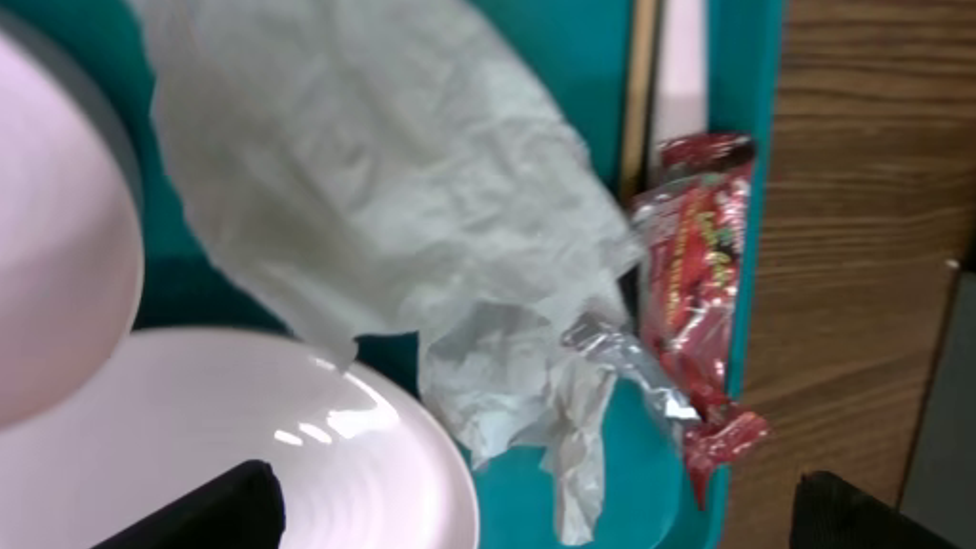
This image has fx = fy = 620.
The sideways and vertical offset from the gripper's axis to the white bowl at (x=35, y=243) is 14.8 cm left and 0.2 cm up.
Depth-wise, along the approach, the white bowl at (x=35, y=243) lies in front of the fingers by 9.6 cm.
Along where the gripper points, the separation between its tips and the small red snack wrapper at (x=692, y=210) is 13.3 cm.
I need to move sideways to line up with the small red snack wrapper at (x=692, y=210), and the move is 5.4 cm right.
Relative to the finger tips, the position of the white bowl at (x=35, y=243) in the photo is higher.
